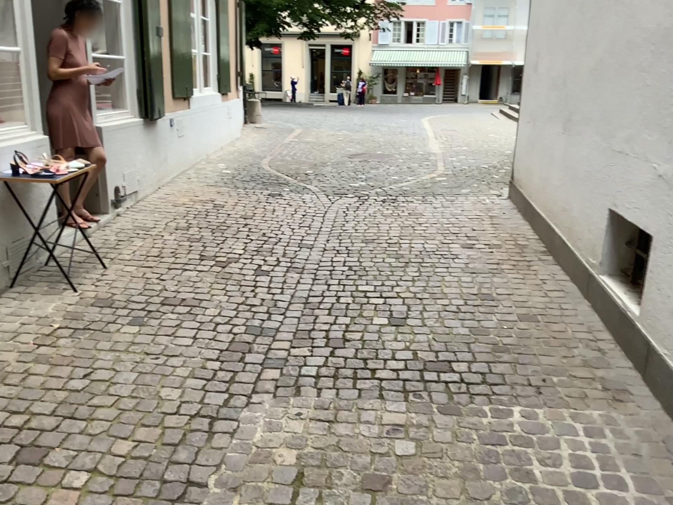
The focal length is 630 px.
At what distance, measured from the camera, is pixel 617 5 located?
3.33 metres

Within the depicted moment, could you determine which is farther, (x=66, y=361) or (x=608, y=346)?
(x=608, y=346)

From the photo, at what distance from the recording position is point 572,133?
13.6ft

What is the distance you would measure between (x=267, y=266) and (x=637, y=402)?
2.42m

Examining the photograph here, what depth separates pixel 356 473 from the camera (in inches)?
85.1

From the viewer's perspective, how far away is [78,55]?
4432 millimetres

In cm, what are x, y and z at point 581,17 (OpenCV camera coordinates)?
(155, -149, 403)

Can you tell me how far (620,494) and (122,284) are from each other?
289cm

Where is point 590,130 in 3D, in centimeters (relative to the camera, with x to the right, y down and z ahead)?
(155, -75, 388)

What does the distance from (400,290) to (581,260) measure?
1088 millimetres

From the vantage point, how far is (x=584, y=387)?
271 centimetres

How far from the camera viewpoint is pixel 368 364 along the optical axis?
2.93m

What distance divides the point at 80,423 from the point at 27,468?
289 millimetres

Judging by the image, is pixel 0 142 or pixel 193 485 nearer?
pixel 193 485

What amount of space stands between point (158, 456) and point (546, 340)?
1950mm

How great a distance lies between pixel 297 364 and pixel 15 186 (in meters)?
1.97

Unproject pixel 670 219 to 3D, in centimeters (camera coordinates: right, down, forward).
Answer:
(128, -13, 243)

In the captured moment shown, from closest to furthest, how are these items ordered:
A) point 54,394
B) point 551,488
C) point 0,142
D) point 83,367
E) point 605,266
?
point 551,488 < point 54,394 < point 83,367 < point 605,266 < point 0,142

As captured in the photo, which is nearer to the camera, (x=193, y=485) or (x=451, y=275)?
(x=193, y=485)

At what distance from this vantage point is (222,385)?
2.73 meters

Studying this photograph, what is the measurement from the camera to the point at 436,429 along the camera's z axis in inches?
95.1

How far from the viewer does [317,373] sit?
2849 mm

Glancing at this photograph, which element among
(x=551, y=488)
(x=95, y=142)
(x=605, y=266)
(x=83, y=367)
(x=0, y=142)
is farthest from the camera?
(x=95, y=142)
